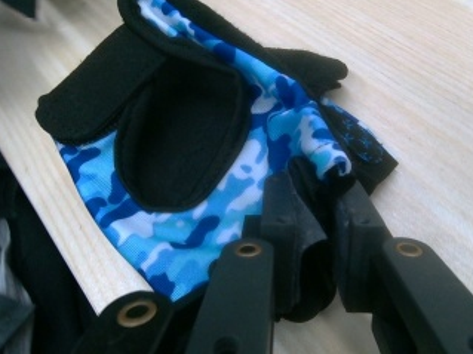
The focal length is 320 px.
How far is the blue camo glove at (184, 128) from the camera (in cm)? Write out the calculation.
True size ≈ 8.2 cm
Edges: (77, 190), (314, 55)
Size in pixels = √((314 - 77)² + (190 - 55)²) = 273 px
Distance from the camera = focal length × true size / size in pixels = 320 × 8.2 / 273 = 9.6 cm
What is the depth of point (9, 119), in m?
0.162
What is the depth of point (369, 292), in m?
0.072
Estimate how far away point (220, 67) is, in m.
0.094
